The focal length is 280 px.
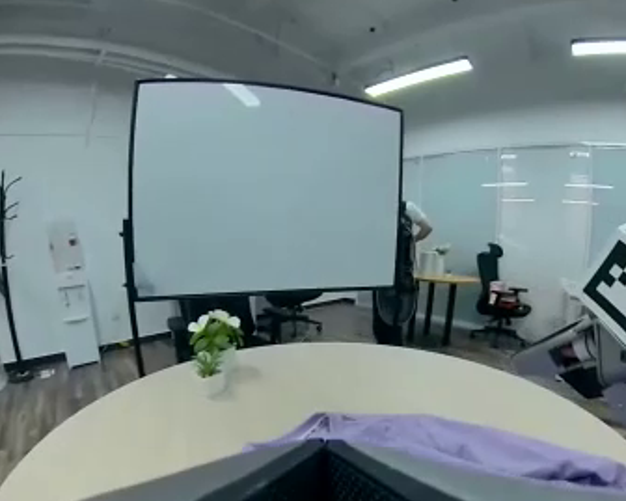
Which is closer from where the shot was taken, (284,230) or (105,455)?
(105,455)

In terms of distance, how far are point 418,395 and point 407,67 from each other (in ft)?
14.355

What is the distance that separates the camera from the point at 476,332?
118.02 inches

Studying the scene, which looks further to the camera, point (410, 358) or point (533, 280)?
point (533, 280)

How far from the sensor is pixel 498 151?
3.189 meters

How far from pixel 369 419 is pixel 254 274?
0.863m

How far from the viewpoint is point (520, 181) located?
9.811 feet

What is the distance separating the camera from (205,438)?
361 mm

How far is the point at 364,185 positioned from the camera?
1.297 metres

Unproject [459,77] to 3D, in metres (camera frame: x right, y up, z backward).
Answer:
(2.000, 2.512, -3.506)

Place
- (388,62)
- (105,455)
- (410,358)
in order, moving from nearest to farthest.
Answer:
1. (105,455)
2. (410,358)
3. (388,62)

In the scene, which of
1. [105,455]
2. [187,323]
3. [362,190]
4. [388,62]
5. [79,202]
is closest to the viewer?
[105,455]

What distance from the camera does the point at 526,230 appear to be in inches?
115.22

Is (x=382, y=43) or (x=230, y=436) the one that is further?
(x=382, y=43)

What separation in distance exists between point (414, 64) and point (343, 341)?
377.9 centimetres

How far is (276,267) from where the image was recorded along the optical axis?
1.195 meters

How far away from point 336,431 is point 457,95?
448.6 centimetres

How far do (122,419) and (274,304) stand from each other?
2.772m

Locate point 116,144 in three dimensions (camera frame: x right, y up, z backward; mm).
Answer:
(-1928, 1118, -2476)

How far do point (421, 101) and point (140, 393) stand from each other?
4.723 meters

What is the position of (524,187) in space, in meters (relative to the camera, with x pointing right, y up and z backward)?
(2.528, 0.858, -2.956)

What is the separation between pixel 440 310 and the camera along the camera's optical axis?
3553 mm

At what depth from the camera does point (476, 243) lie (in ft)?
11.042
